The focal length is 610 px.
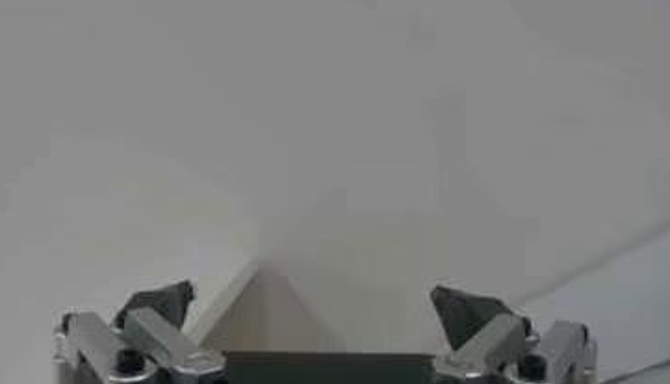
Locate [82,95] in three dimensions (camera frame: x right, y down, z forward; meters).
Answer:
(-0.302, -0.115, 0.703)

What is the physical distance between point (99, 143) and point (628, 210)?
602mm

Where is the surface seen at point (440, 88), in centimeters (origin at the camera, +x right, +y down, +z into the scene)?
(11.1, -11.1, 65.3)

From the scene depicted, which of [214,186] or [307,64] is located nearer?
[307,64]

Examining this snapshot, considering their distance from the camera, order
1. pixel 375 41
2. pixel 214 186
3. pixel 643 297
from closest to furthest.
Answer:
1. pixel 643 297
2. pixel 375 41
3. pixel 214 186

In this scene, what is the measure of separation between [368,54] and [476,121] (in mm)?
135

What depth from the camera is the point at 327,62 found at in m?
0.658

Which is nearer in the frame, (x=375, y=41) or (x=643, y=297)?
(x=643, y=297)

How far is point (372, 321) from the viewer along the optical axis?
75.0cm

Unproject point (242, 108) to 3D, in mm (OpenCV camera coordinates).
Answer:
(-106, -95, 685)

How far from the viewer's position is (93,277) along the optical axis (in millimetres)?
782

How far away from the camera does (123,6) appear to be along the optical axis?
0.663 m

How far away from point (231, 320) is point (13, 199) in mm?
320

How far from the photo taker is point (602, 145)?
2.138ft

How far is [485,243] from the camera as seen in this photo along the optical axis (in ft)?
2.296

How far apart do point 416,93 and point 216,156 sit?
24.1 centimetres

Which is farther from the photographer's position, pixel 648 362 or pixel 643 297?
pixel 643 297

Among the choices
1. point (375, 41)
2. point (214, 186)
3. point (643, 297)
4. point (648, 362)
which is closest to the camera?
point (648, 362)

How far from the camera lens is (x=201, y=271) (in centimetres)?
75.8

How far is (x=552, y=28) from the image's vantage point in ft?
2.041

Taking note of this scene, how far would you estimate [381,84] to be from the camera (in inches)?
25.92

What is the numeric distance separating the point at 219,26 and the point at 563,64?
1.196ft

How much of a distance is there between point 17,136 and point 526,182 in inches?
23.85
